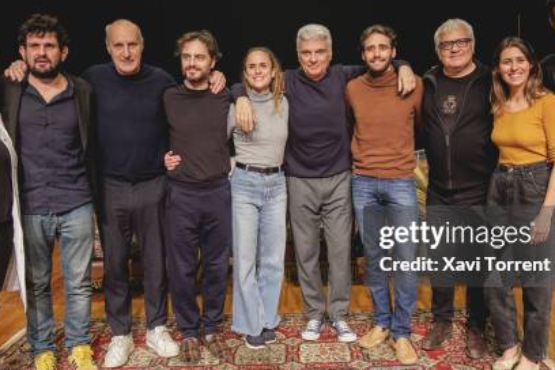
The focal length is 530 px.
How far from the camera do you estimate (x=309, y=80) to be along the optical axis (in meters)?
2.78

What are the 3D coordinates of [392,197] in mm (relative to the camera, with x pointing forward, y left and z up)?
(2700, -589, -65)

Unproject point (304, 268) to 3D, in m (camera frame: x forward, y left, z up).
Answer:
(2.95, -0.15, -0.46)

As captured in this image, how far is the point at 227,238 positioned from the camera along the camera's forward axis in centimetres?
278

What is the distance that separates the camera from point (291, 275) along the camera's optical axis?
4.23 metres

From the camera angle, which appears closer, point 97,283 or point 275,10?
point 97,283

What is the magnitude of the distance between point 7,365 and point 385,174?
2.21 meters

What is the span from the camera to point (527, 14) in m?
5.60

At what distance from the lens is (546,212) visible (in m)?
2.30

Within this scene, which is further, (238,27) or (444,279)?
(238,27)

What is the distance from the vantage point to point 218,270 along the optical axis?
2824 mm

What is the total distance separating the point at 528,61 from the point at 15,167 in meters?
2.32

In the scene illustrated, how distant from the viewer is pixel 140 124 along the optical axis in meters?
2.64

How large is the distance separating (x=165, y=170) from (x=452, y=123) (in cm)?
148

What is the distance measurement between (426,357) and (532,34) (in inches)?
170

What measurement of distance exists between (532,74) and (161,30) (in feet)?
15.8

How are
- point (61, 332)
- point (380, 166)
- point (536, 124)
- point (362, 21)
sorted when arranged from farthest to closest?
1. point (362, 21)
2. point (61, 332)
3. point (380, 166)
4. point (536, 124)

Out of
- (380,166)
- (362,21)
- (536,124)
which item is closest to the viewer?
(536,124)

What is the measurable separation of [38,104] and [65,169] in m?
0.32

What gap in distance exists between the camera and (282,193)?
2809 millimetres

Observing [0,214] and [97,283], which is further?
[97,283]

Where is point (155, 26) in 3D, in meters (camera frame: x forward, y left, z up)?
(6.19, 1.44, 1.88)

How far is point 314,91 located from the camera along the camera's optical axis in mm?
2749
